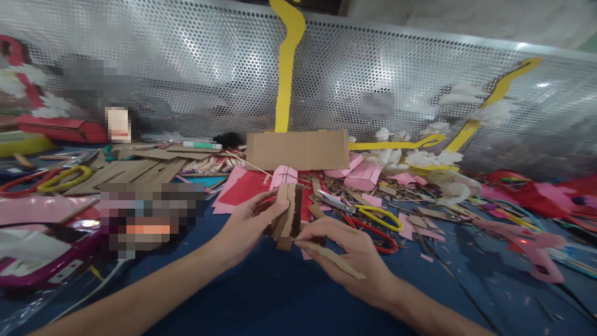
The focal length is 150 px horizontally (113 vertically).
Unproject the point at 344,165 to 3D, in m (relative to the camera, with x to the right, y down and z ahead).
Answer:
(0.152, -0.009, 0.429)

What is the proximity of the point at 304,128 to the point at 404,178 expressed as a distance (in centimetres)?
39.5

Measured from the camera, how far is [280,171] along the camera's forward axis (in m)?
0.386

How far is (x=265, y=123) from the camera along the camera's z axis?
0.530 meters

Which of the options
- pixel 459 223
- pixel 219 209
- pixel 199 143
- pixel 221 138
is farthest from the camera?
pixel 221 138

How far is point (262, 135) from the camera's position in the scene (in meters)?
0.465

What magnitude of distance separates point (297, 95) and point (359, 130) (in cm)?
26.7

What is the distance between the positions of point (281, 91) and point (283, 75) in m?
0.047

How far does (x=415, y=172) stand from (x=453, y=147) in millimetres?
164

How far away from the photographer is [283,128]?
0.470 m

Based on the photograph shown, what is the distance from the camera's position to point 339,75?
421 mm

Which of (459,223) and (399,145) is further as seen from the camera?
(399,145)

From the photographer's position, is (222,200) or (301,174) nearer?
(222,200)

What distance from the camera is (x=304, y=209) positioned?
341 millimetres

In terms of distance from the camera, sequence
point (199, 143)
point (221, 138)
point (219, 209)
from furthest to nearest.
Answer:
point (221, 138)
point (199, 143)
point (219, 209)

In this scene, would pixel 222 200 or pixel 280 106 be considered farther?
pixel 280 106

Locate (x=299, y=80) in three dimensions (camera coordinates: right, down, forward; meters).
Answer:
(0.023, -0.349, 0.441)

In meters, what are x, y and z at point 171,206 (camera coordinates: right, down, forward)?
(-0.240, 0.102, 0.291)

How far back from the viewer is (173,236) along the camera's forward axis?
0.858ft

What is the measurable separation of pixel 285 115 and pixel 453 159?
0.601 meters

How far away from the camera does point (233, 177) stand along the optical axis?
410mm

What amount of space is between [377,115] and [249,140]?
43.7 centimetres

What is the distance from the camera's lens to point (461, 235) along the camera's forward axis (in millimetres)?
338
